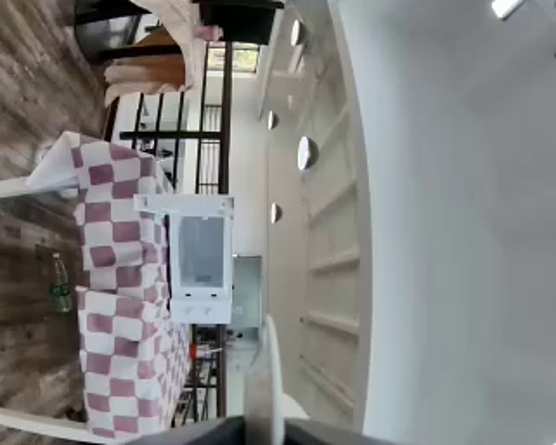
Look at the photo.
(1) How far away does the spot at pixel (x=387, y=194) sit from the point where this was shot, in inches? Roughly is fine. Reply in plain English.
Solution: The spot at pixel (x=387, y=194) is at a depth of 90 inches.
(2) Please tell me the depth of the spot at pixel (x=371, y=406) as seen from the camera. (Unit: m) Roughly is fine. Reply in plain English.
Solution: The range from the camera to the spot at pixel (x=371, y=406) is 1.82 meters.
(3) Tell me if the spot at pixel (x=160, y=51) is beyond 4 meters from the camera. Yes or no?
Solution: no
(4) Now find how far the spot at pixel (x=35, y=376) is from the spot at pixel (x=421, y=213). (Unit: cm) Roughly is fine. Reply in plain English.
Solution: The actual distance between the spot at pixel (x=421, y=213) and the spot at pixel (x=35, y=376) is close to 307 centimeters.
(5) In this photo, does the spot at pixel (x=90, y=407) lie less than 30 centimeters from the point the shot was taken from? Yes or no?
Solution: no
